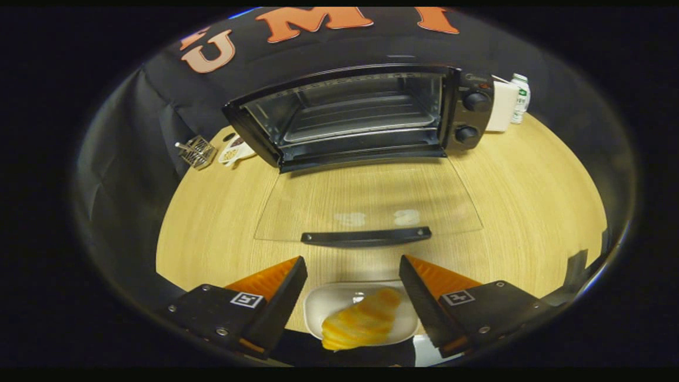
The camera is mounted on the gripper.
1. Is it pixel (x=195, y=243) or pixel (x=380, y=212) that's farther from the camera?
pixel (x=195, y=243)
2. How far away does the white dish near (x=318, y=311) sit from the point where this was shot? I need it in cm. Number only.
20.4
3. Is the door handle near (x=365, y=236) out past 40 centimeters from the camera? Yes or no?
No
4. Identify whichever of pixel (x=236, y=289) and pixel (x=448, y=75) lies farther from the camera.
pixel (x=448, y=75)
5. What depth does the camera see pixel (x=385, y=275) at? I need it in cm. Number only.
22.1
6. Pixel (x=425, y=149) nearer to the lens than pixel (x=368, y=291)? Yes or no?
No
